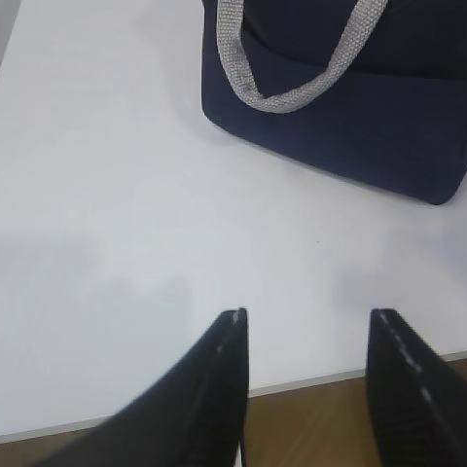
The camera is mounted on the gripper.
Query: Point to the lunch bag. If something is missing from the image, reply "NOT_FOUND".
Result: x=378, y=118
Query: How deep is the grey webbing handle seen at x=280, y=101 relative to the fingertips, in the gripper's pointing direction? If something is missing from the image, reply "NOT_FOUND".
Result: 0.188 m
